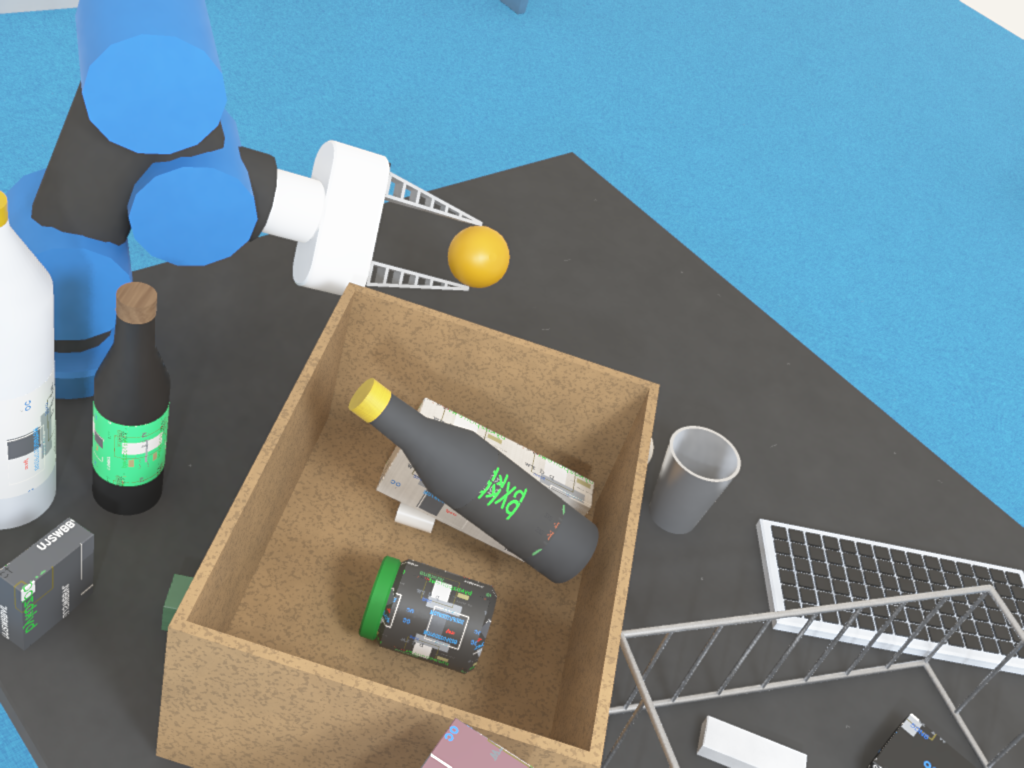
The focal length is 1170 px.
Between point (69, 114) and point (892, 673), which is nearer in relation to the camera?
point (69, 114)

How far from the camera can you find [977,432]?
9.201 feet

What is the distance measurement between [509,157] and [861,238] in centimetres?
103.5

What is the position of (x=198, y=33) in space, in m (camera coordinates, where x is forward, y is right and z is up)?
(0.920, -0.247, 0.276)

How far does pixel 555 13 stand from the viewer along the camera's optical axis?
3877mm

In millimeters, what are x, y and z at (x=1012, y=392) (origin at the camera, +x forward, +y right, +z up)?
(2963, 1270, -22)

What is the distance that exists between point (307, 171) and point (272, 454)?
2084mm

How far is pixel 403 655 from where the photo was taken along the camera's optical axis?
995 mm

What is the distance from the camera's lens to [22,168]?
2.61 metres

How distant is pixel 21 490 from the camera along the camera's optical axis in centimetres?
96.6

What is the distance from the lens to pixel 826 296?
306.4 centimetres

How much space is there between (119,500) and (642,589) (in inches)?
19.16

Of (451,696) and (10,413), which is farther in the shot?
(451,696)

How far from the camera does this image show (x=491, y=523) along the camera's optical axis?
92.6 centimetres

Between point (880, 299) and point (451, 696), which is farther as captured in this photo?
point (880, 299)

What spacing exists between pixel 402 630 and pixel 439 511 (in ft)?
0.49

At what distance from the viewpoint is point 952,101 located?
4183 mm
